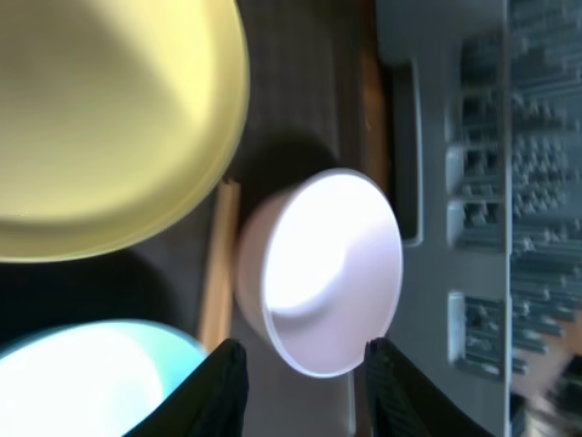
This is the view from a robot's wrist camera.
Input: Give the depth of the spot at (226,419) relative to the camera. Answer in cm. Roughly is fine. Answer in JSON.
Output: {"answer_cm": 7}
Input: How far is the spot at (286,248) to the spot at (427,227) in cm? Roughly is fine. Answer in JSON.
Output: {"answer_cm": 12}
Input: The spot at (79,188) is how far from the spot at (203,251) in cm? Roughly is fine. Answer in JSON.
Output: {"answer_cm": 7}
Input: So which is further, the spot at (408,200) or the spot at (286,248)? Answer in JSON.
Output: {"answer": "spot at (408,200)"}
Input: What is the distance between the camera and the spot at (427,227) in cm? Roughly is fine. Answer in JSON.
Output: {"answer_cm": 31}
Input: At what distance from the camera does the spot at (384,169) appear in cm? Roughly is fine. Answer in JSON.
Output: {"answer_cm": 34}
Input: Depth to the spot at (79,188), please. Answer in cm. Roughly is fine. Answer in JSON.
Output: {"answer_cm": 18}
